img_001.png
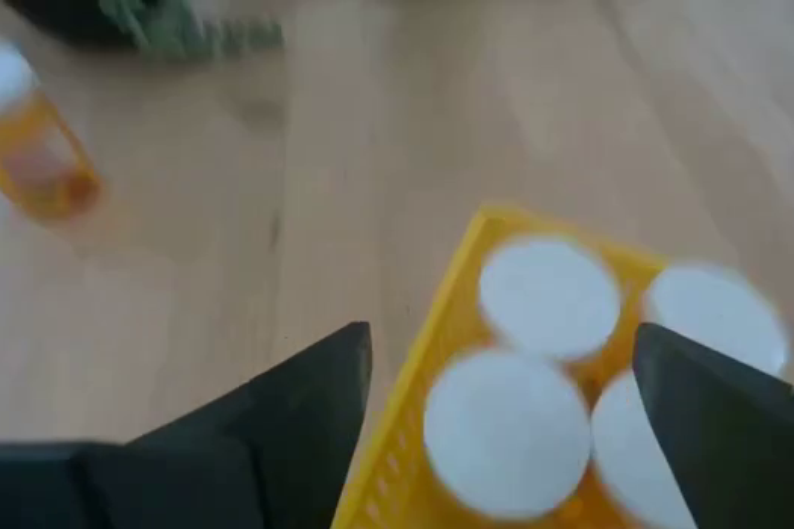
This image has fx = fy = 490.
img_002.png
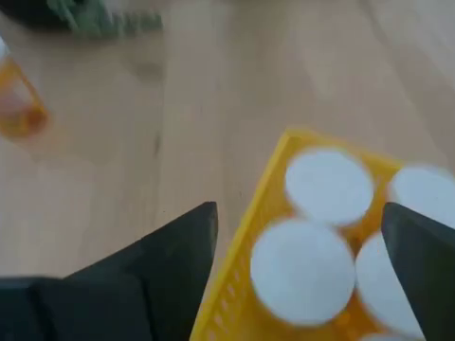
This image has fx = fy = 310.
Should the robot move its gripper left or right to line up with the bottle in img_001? left
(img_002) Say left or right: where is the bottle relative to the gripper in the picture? left
